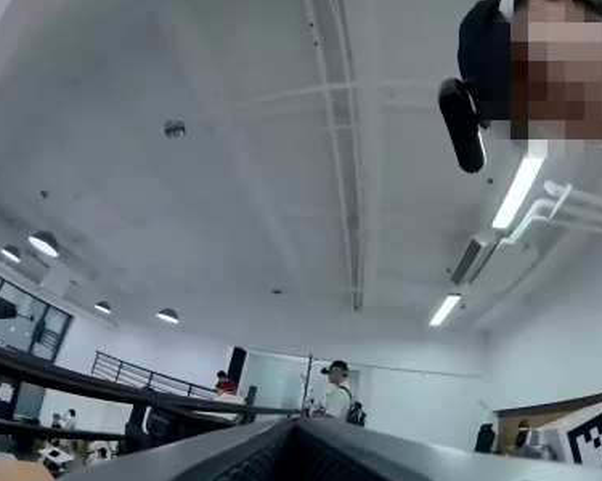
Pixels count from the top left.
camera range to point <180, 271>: 5.12 m
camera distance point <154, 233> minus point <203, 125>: 1.56 m
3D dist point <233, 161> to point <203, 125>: 0.53 m
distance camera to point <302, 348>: 4.67 m
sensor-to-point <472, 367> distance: 3.76 m
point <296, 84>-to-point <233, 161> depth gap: 0.73 m
